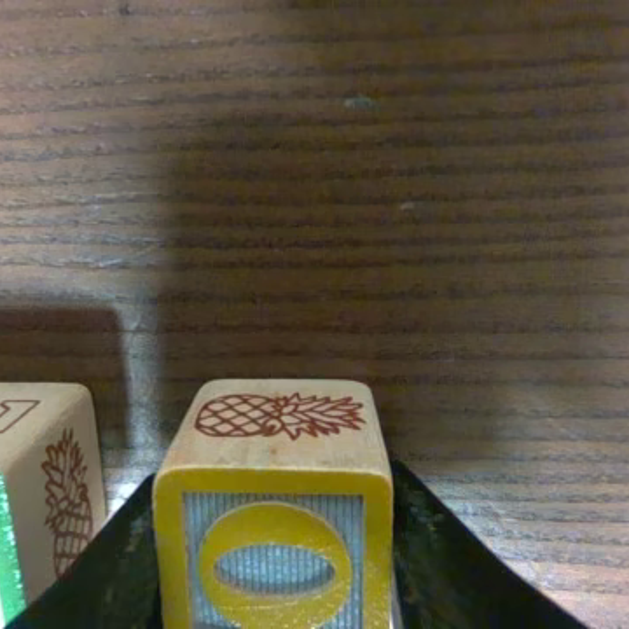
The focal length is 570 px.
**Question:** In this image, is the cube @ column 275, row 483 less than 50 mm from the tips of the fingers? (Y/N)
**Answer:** Y

